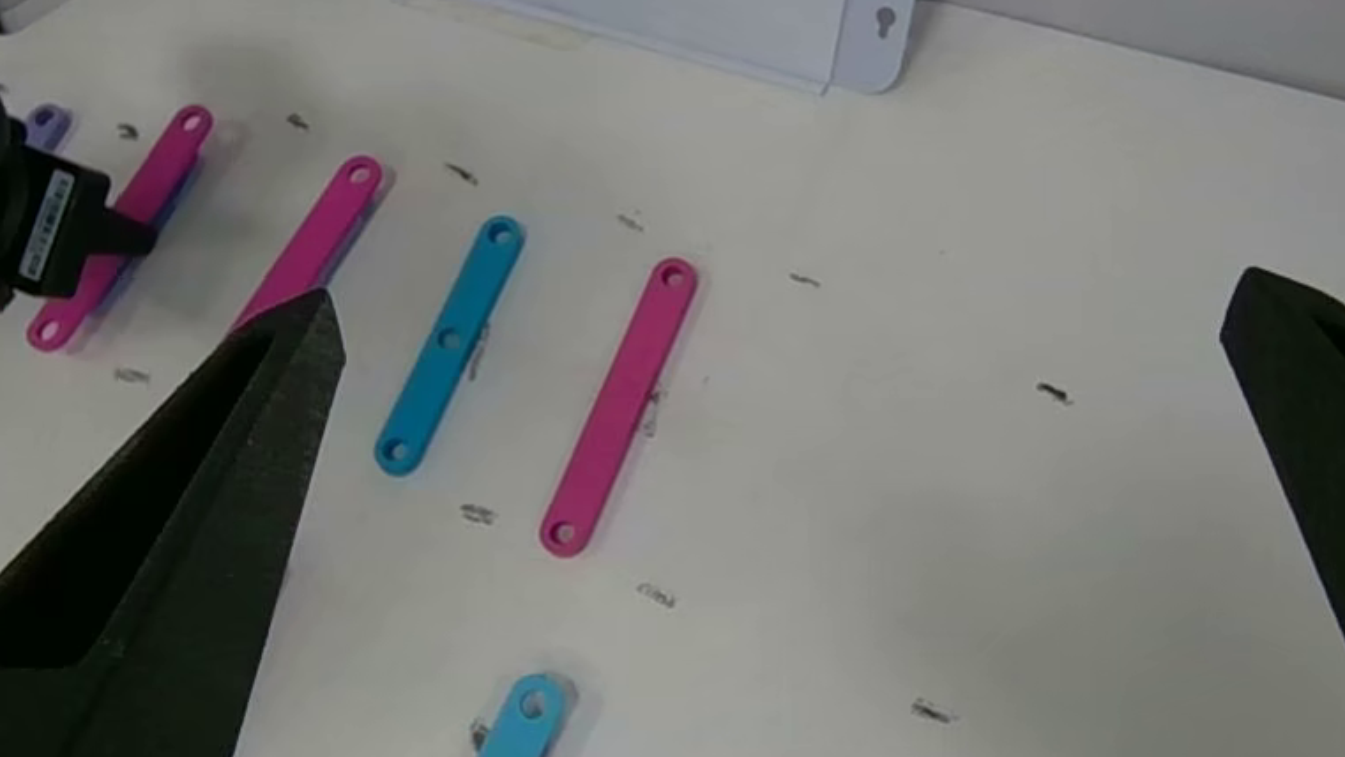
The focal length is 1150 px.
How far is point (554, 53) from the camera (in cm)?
53.2
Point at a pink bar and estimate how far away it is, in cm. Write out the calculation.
Position in the image: (594, 466)
Endpoints: (556, 553), (682, 261)
Size in pixels = √((682 - 556)² + (553 - 261)²) = 318 px
Physical size ≈ 12.8 cm
Depth = focal length × physical size / size in pixels = 1150 × 12.8 / 318 = 46.3 cm
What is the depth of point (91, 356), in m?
0.49
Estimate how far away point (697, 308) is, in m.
0.47
